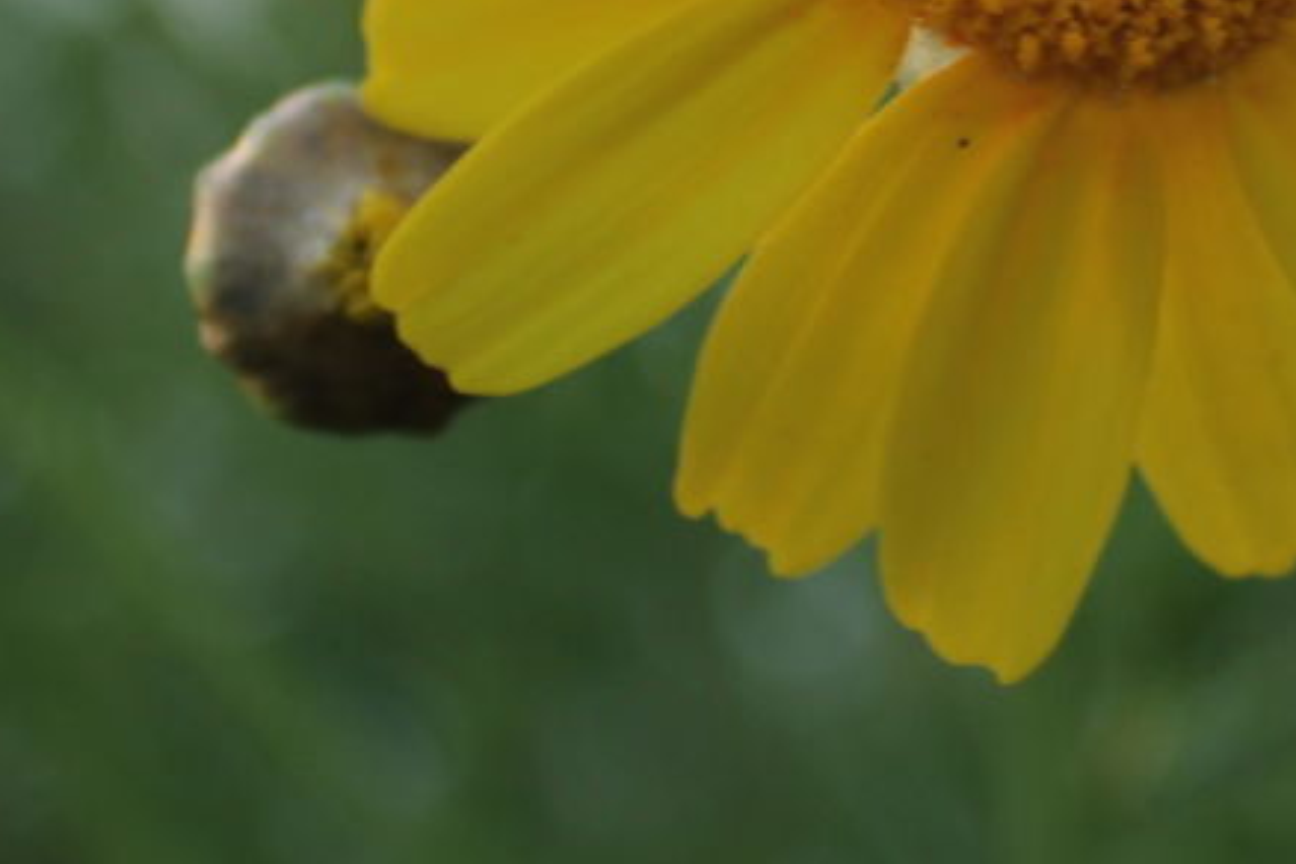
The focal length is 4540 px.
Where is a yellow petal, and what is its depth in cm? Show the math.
Pixel: (1028, 400)
Opposite edges: (960, 658), (1105, 105)
Span in pixels = sqrt((1105 - 960)^2 + (658 - 105)^2) = 572 px
Physical span: about 1.8 cm
Depth = focal length * physical span / span in pixels = 4540 * 1.8 / 572 = 14.3 cm
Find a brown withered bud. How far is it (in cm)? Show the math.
Pixel: (312, 261)
Opposite edges: (294, 93), (335, 430)
Span in pixels = sqrt((335 - 294)^2 + (430 - 93)^2) = 339 px
Physical span: about 1.1 cm
Depth = focal length * physical span / span in pixels = 4540 * 1.1 / 339 = 14.7 cm
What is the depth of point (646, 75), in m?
0.145
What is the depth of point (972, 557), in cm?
14.5
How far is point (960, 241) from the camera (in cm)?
14.6
